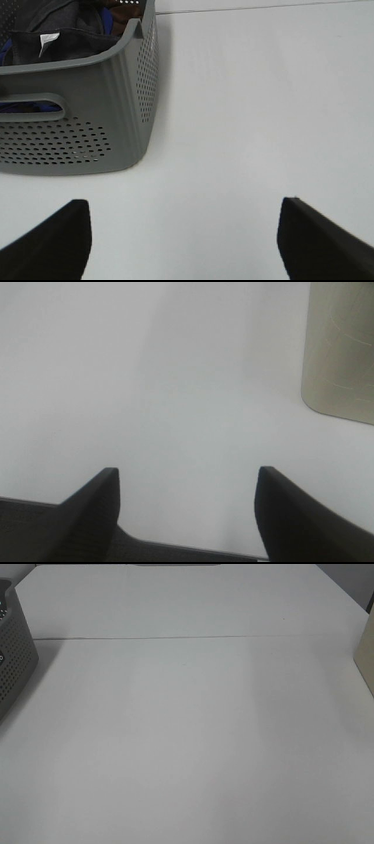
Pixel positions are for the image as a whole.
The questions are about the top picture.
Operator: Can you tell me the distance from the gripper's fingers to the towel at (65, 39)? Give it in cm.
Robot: Approximately 38.7 centimetres
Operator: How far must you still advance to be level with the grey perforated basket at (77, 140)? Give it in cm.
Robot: Approximately 23.6 centimetres
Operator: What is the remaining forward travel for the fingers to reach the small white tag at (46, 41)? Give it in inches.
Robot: Approximately 13.0 inches
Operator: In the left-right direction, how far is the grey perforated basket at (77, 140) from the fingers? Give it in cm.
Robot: 11.8 centimetres to the left
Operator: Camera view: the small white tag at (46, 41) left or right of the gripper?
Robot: Left
